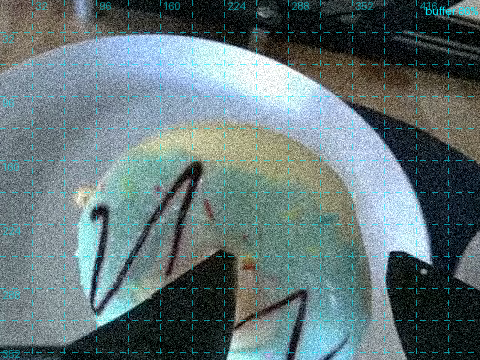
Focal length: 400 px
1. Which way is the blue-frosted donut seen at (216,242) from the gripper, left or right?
left
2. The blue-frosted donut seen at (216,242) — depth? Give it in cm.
10.3 cm
